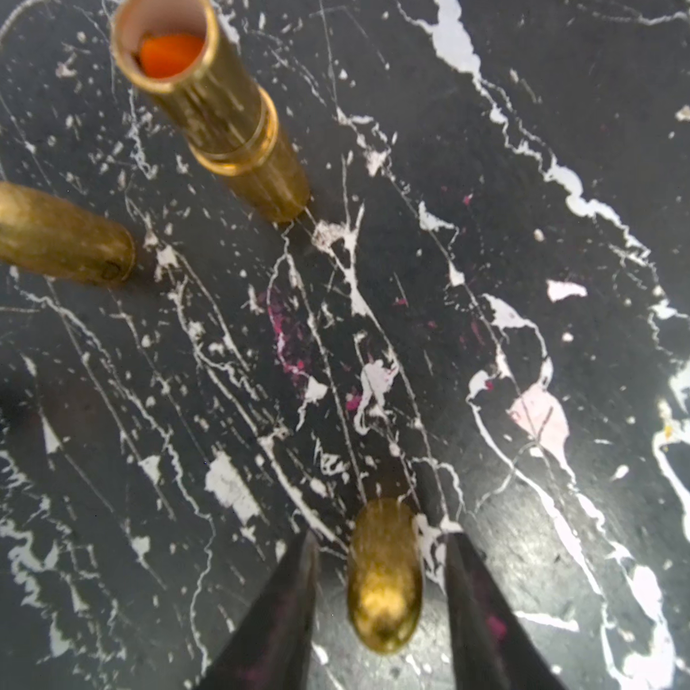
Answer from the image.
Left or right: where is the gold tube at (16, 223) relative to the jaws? Left
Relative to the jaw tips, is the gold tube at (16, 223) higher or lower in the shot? Higher
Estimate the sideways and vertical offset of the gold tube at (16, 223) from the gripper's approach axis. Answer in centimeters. 8.2 cm left / 7.0 cm up
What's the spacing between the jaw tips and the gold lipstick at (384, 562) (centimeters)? 1.4 cm
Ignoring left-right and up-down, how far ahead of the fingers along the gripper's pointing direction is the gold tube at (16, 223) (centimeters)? 2.5 cm
